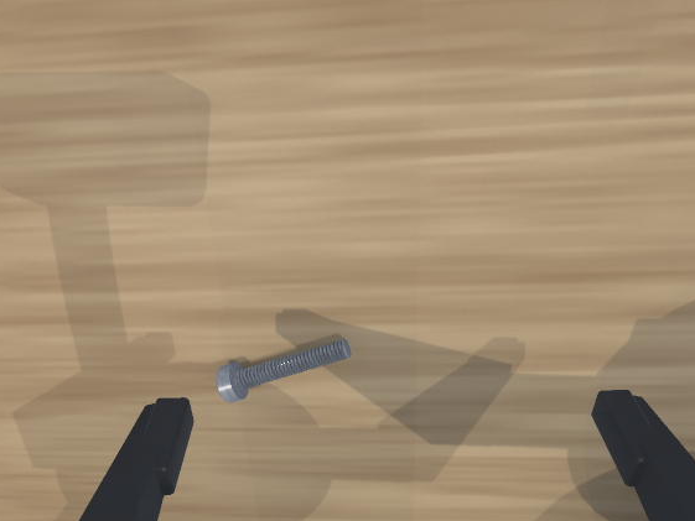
The bolt at (242,378) is less than 390 mm from camera, true? (yes/no) Answer: yes
Which is nearer to the camera, would you say: the spot at pixel (20,284) or the spot at pixel (47,508)? Answer: spot at pixel (20,284)
How far would I have to move to get from the spot at pixel (172,281) to the bolt at (242,378) in a straight line in millimetres? Just the number. Answer: 35
I'd like the distance from the camera to the spot at pixel (384,0). (in millimetres) Just the number. Answer: 128
Which is at less depth: the spot at pixel (172,281) or the spot at pixel (62,35)? Answer: spot at pixel (62,35)
So how far away from us is the spot at pixel (432,214) in this picture in millimetres? Just the number. Answer: 148
What's the range from the camera to the spot at pixel (414,214) in millimetres? Just the number. Answer: 148
